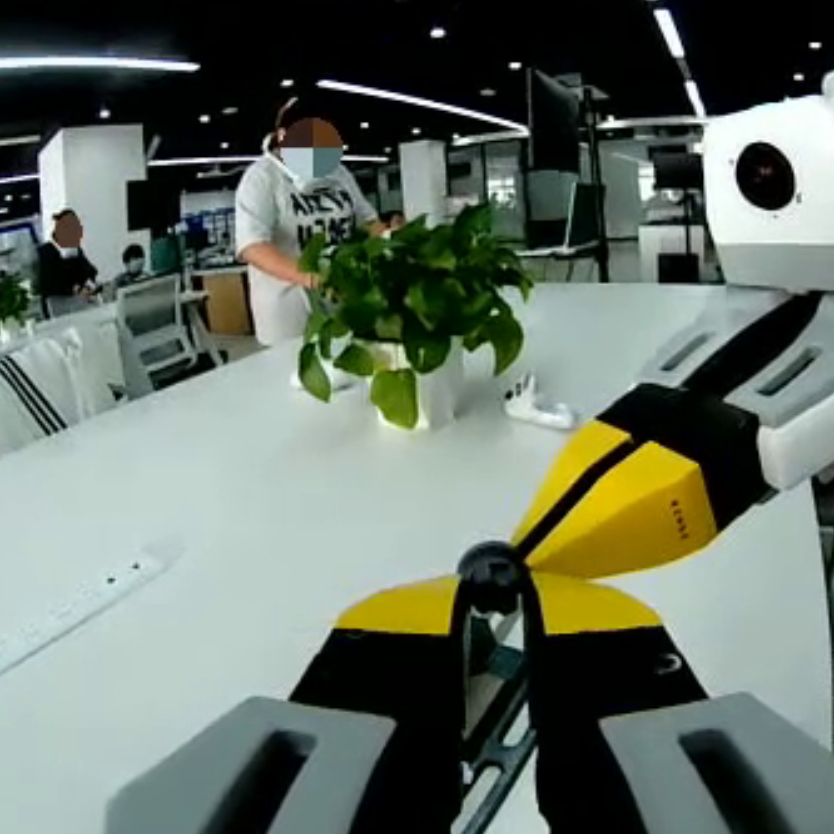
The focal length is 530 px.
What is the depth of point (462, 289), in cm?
66.7
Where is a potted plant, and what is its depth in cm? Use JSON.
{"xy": [411, 299], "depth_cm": 66.0}
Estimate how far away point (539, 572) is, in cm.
11.7
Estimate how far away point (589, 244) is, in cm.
188.5
